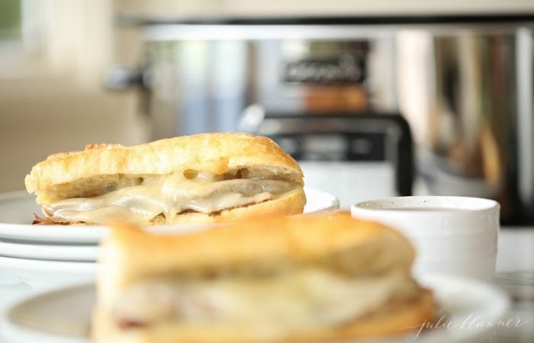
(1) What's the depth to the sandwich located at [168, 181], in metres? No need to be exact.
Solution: 0.79
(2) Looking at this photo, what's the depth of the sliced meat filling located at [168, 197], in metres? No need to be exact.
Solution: 0.79
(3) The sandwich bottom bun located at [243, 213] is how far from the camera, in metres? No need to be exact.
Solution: 0.78
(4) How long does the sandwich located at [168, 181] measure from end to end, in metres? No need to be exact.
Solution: 0.16
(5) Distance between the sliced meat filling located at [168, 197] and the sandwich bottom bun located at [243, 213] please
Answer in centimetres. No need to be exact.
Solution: 4
